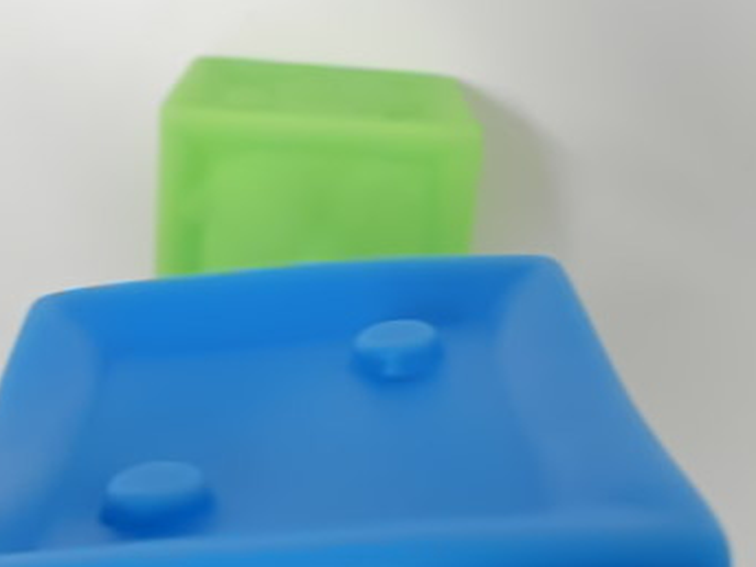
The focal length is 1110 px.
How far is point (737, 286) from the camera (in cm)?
24.3
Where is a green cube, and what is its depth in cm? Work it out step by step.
Location: (293, 159)
Opposite edges: (161, 165), (477, 165)
Size in pixels = 477 − 161 = 316 px
Real size ≈ 5.3 cm
Distance = focal length × real size / size in pixels = 1110 × 5.3 / 316 = 18.6 cm
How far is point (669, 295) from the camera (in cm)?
24.4
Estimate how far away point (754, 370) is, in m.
0.248
